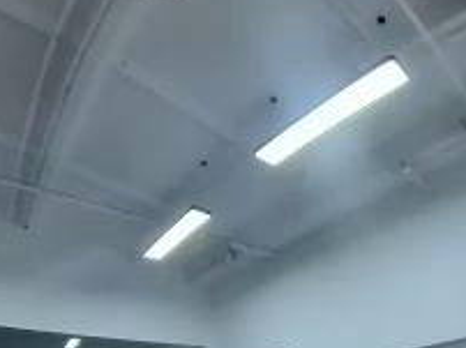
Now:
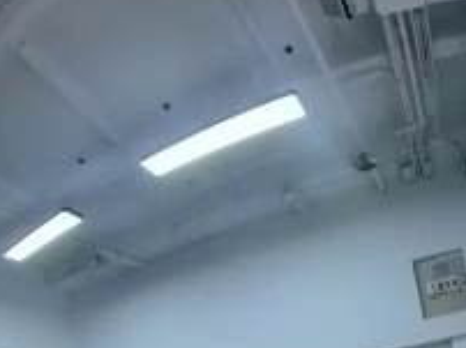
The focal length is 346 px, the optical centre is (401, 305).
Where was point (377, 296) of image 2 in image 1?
out of view
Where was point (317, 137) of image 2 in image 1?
[425, 104]
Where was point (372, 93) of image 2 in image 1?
out of view
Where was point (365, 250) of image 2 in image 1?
out of view
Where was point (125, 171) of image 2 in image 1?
[244, 166]
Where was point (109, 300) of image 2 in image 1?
[246, 289]
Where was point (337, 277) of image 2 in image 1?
[462, 250]
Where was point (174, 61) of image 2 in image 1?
[271, 53]
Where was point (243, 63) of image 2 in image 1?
[338, 42]
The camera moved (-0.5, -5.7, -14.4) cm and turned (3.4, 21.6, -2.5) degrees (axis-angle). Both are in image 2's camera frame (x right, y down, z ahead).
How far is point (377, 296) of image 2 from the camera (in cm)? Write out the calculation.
Same point in image 1: out of view, so can't triangulate
Estimated depth ≈ 311.9 cm
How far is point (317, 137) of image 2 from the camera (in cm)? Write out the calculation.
Same point in image 1: (425, 104)
Lens distortion: too large to triangulate
Estimated depth ≈ 283.0 cm
